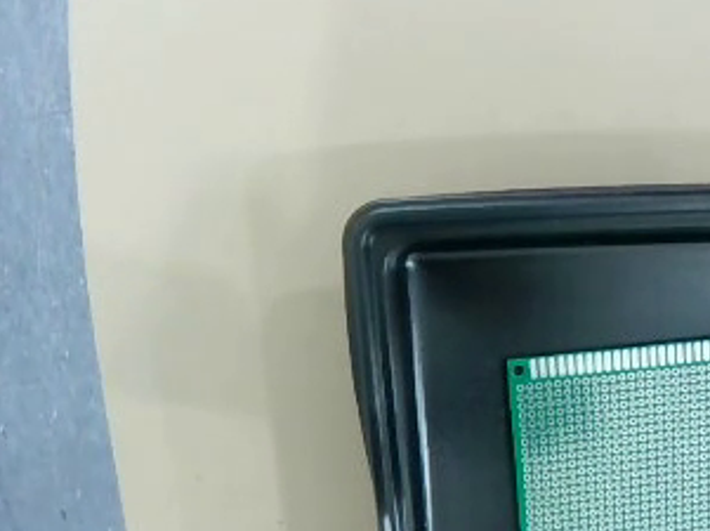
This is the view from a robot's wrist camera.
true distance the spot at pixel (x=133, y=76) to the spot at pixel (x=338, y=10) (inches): 2.2
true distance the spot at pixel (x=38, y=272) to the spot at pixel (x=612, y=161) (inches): 38.9
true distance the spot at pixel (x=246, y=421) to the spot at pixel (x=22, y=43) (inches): 38.5
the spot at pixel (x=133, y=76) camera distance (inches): 8.5
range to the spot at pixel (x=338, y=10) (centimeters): 21.1
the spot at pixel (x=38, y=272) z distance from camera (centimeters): 107.5
